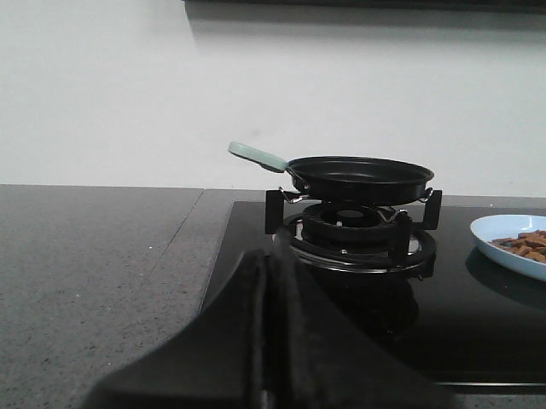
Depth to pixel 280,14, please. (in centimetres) Roughly 67.7 centimetres.
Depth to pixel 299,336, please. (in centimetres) Roughly 7.4 centimetres.
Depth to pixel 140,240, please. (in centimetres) Roughly 49.9 centimetres.
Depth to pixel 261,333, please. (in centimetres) Roughly 8.9 centimetres.
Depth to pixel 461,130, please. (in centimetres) Roughly 73.6 centimetres.
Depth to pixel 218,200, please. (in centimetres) Roughly 67.7 centimetres.
